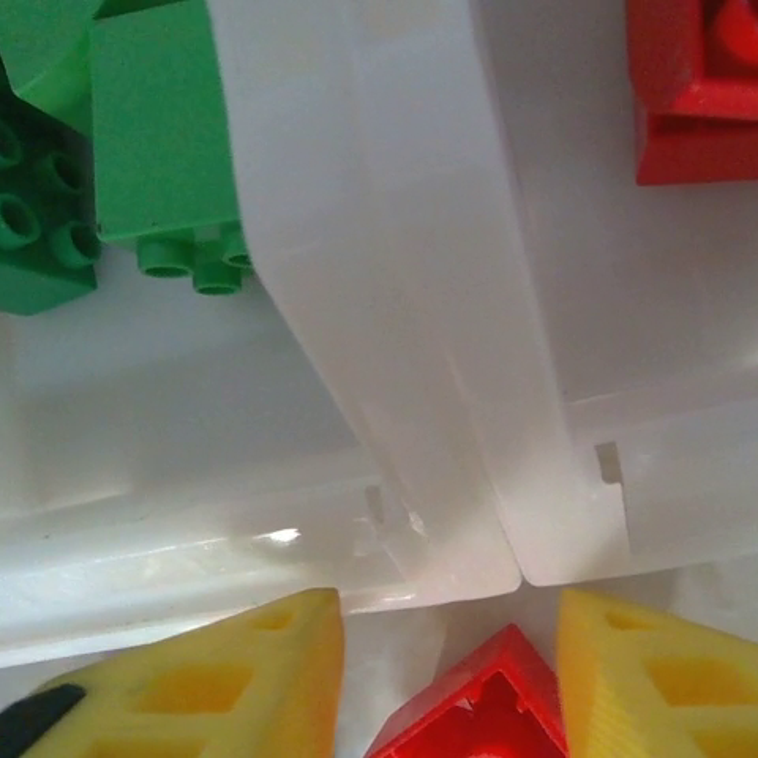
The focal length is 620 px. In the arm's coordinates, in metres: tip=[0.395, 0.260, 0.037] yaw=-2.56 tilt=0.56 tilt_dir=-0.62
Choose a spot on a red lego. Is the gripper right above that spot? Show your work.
Red lego: at (491, 706)
Spot straight below the gripper: (485, 576)
Gap right in the image ~ 0.005 m
Gap up in the image ~ -0.015 m
Image right, in the arm's axes = (cos(yaw), sin(yaw)) = (cos(-2.56), sin(-2.56)) = (-0.836, -0.549)
Image up, in the arm's axes = (-sin(yaw), cos(yaw)) = (0.549, -0.836)
Move = gap right * image right + gap up * image up = 0.005 * (-0.836, -0.549) + (-0.015) * (0.549, -0.836) = (-0.012, 0.010) m
Goal = tip + move = (0.395, 0.260) + (-0.012, 0.010) = (0.383, 0.270) m
Distance to move = sqrt((-0.012)**2 + 0.010**2) = 0.016 m
Lined up (within 0.02 m)? 0.016 < 0.02, so yes
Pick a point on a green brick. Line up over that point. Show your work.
Green brick: at (22, 248)
Spot straight below the gripper: (485, 576)
Gap right in the image ~ -0.085 m
Gap up in the image ~ 0.064 m
Image right, in the arm's axes = (cos(yaw), sin(yaw)) = (cos(-2.56), sin(-2.56)) = (-0.836, -0.549)
Image up, in the arm's axes = (-sin(yaw), cos(yaw)) = (0.549, -0.836)
Move = gap right * image right + gap up * image up = -0.085 * (-0.836, -0.549) + 0.064 * (0.549, -0.836) = (0.106, -0.007) m
Goal = tip + move = (0.395, 0.260) + (0.106, -0.007) = (0.501, 0.253) m
Distance to move = sqrt(0.106**2 + (-0.007)**2) = 0.106 m
Lined up to begin with (within 0.02 m)? 0.106 >= 0.02, so no
